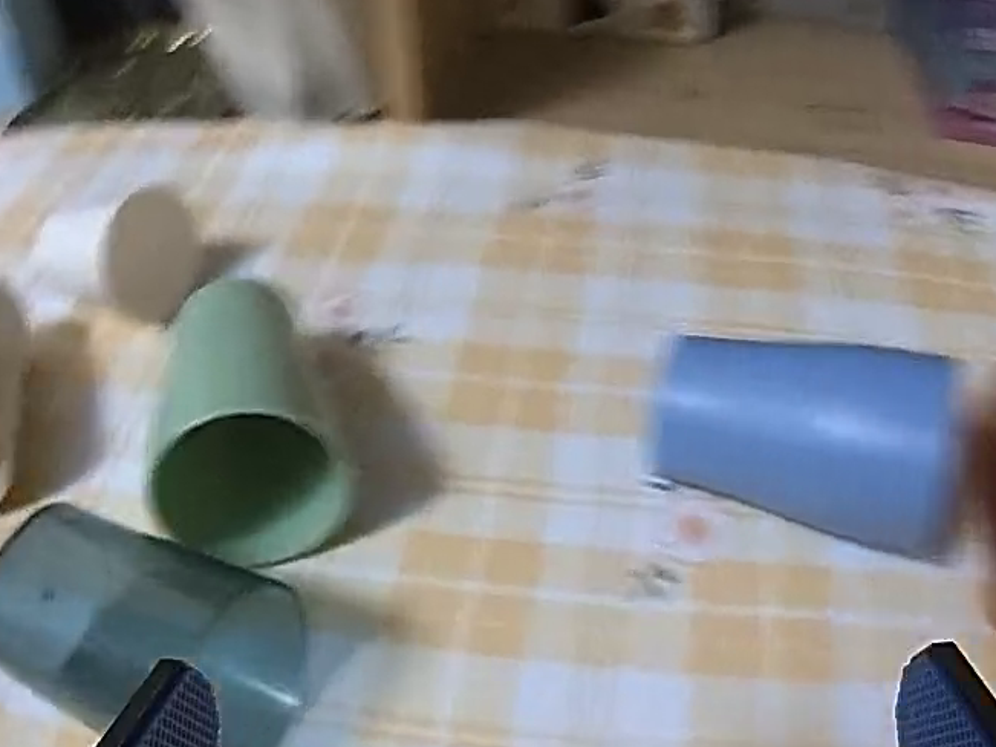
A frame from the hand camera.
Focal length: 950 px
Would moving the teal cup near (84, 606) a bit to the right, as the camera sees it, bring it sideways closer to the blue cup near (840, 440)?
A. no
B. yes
B

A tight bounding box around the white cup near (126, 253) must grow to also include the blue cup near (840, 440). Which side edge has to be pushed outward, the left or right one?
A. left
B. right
B

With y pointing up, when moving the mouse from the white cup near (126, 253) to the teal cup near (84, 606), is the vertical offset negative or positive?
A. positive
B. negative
B

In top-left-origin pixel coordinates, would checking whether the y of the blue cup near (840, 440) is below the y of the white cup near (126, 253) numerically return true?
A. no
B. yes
A

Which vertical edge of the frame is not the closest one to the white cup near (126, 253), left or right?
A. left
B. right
B

